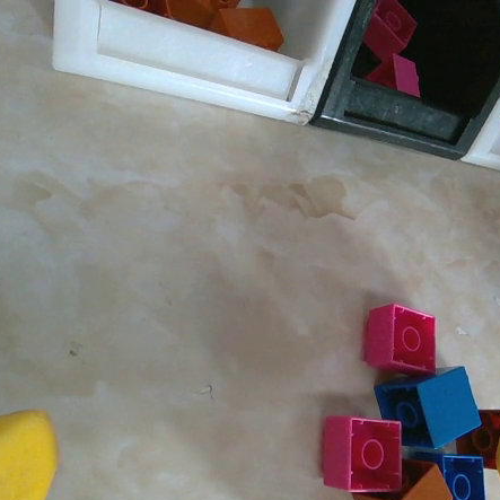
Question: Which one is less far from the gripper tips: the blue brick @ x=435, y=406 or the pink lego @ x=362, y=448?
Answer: The pink lego.

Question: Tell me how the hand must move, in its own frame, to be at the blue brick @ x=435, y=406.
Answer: Right: 7.8 cm, down: 8.3 cm and forward: 9.9 cm.

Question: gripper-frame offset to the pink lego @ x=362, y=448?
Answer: Right: 4.0 cm, down: 8.9 cm and forward: 7.8 cm.

